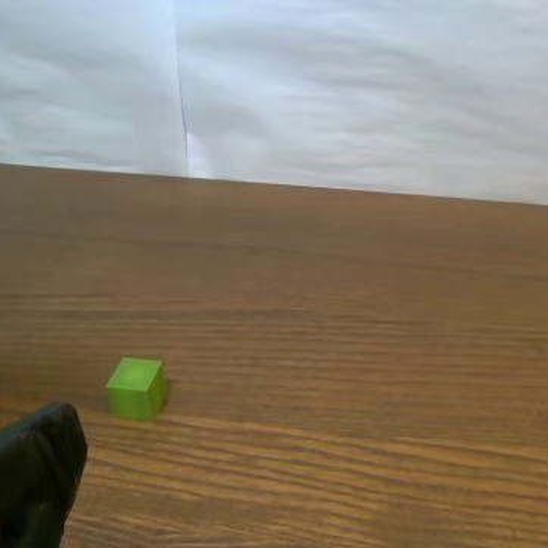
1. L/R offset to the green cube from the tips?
The off-center distance of the green cube from the gripper centerline is 11.7 centimetres left.
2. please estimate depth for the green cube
The distance from the camera to the green cube comes out to 30.1 centimetres.
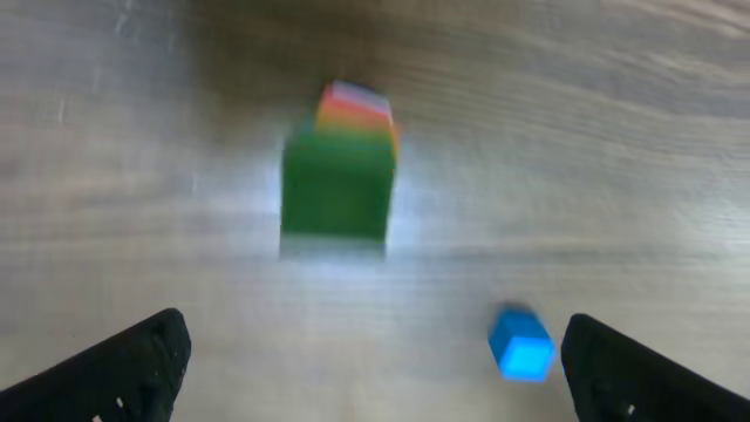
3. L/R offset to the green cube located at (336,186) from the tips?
The off-center distance of the green cube located at (336,186) from the gripper centerline is 1.1 centimetres left.
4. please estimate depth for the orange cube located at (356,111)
The distance from the camera to the orange cube located at (356,111) comes out to 14.3 centimetres.
